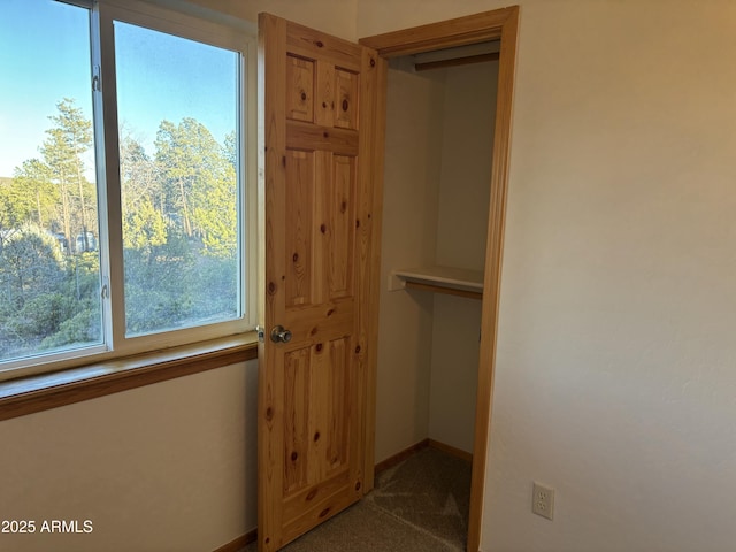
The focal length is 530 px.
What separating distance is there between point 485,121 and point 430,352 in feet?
4.33

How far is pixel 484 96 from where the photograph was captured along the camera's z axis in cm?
275

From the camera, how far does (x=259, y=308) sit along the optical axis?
2031 millimetres

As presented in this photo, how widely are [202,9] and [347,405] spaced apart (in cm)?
168

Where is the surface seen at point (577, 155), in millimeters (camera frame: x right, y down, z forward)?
(705, -403, 1776)

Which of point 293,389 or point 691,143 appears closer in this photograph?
point 691,143

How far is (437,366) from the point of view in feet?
10.1

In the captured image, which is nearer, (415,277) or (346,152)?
(346,152)

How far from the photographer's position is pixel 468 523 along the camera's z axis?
90.5 inches

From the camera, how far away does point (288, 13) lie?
81.1 inches

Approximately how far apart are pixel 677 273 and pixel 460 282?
1.00 m

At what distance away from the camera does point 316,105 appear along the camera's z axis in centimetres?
203

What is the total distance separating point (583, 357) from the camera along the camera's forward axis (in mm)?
1829

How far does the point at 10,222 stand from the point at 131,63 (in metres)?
0.65

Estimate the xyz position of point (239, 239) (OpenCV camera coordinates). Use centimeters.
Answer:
(-52, -15, 215)

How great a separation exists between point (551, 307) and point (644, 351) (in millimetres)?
324

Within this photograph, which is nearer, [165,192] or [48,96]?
[48,96]

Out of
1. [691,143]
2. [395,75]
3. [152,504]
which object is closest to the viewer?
[691,143]

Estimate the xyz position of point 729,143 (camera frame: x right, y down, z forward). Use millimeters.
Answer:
(1039, -382, 1521)

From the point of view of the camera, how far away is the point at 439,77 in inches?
112

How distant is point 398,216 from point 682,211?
4.48ft

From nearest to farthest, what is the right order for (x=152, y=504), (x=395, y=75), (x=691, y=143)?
(x=691, y=143) → (x=152, y=504) → (x=395, y=75)

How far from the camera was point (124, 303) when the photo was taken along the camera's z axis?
5.96ft
